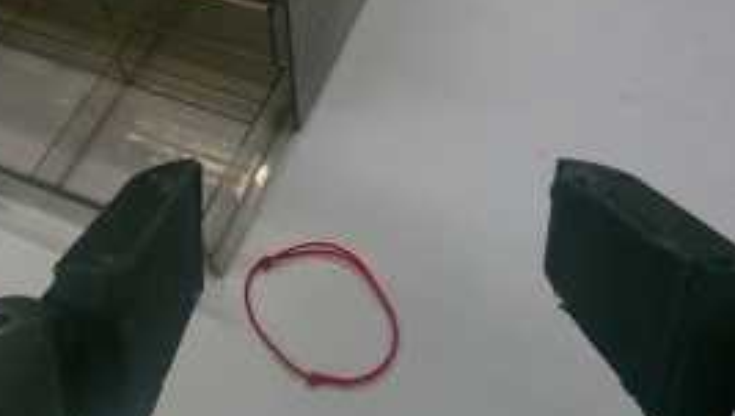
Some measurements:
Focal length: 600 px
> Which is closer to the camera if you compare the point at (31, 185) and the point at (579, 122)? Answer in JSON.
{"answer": "point at (31, 185)"}
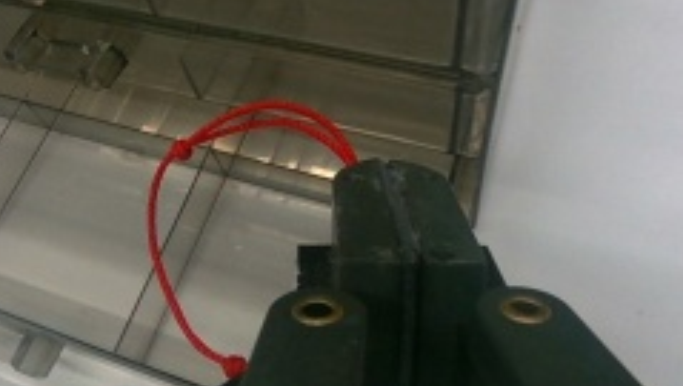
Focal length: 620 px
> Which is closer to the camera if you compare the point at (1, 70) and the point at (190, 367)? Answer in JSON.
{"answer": "point at (190, 367)"}
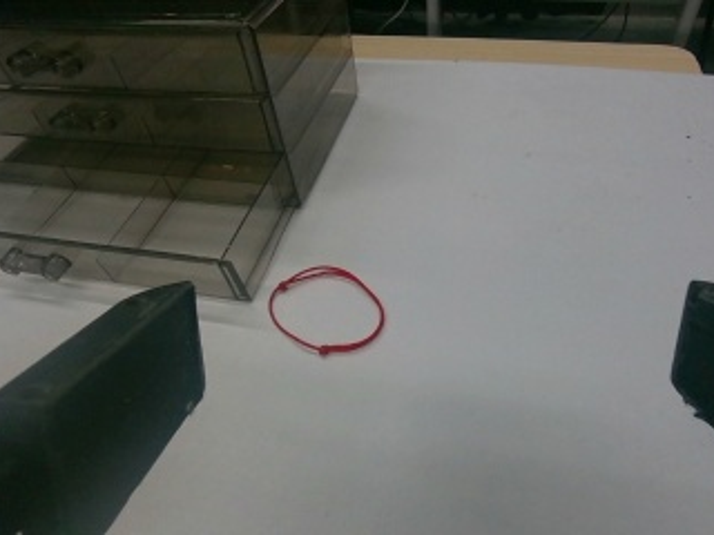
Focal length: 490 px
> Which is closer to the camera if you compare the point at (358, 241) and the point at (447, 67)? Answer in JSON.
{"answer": "point at (358, 241)"}
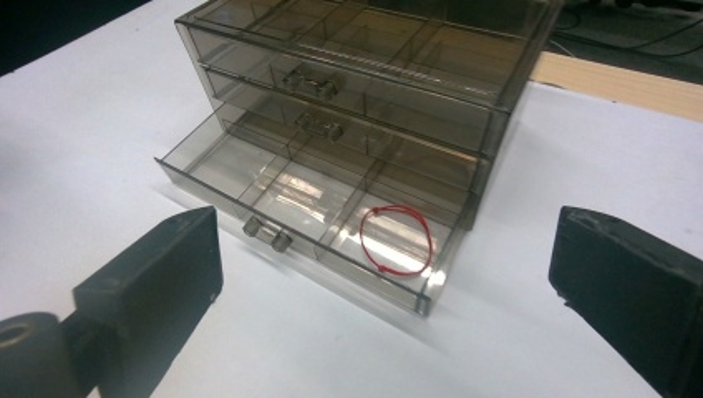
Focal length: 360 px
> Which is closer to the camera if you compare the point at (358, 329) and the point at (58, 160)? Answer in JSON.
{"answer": "point at (358, 329)"}
